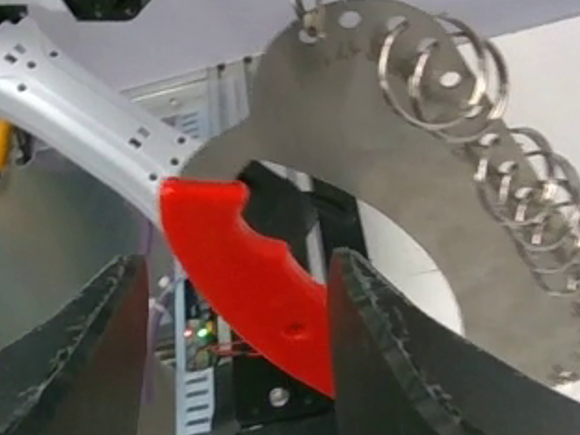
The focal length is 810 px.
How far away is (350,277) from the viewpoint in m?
0.13

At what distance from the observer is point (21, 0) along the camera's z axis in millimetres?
417

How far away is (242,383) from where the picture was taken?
2.008 feet

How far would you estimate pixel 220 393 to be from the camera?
61.6 cm

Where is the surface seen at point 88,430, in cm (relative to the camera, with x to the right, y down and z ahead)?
(-2.2, 2.3, 8.9)

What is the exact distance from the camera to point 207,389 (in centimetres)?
62.0

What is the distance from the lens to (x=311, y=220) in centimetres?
58.9

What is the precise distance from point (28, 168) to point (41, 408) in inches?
31.11

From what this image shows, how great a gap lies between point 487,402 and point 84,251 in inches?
27.11

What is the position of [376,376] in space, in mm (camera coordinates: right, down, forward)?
(10, 19, 98)

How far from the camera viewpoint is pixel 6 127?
2.783ft

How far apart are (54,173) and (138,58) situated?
152 mm

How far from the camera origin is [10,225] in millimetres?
780

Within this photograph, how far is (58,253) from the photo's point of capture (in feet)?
2.44

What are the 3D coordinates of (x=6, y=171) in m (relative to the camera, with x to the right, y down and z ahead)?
(-0.301, -0.048, 0.830)
